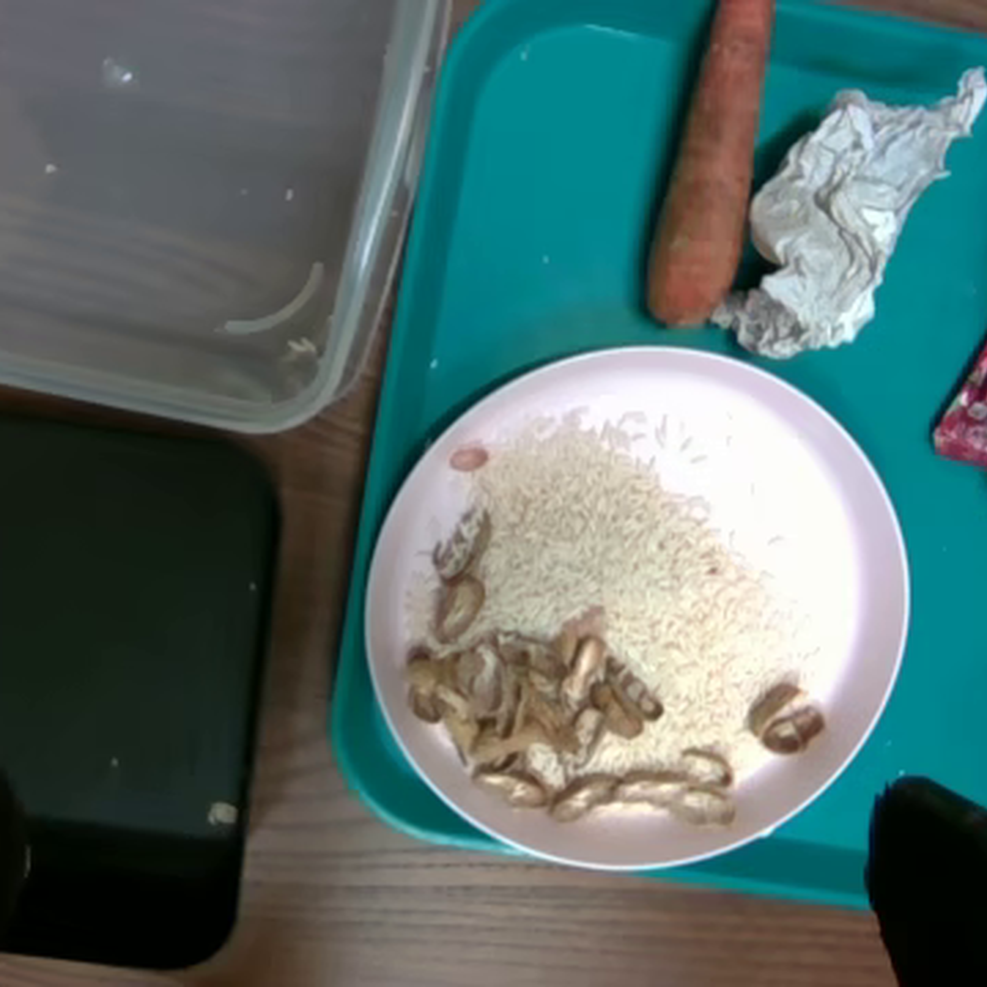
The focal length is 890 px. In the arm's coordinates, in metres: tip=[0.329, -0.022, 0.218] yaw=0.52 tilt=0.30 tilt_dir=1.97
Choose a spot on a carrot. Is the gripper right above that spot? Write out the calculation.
Carrot: at (700, 231)
Spot straight below the gripper: (423, 499)
Offset right in the picture ≈ 0.085 m
Offset up in the picture ≈ 0.087 m
Picture right, in the arm's axes = (cos(yaw), sin(yaw)) = (cos(0.52), sin(0.52)) = (0.868, 0.497)
Picture up, in the arm's axes = (-sin(yaw), cos(yaw)) = (-0.497, 0.868)
Move = offset right × picture right + offset up × picture up = 0.085 × (0.868, 0.497) + 0.087 × (-0.497, 0.868) = (0.031, 0.118) m
New position = tip + move = (0.329, -0.022) + (0.031, 0.118) = (0.360, 0.096) m
Distance to move = √(0.031² + 0.118²) = 0.122 m
Lined up (within 0.02 m)? 0.122 ≥ 0.02, so no
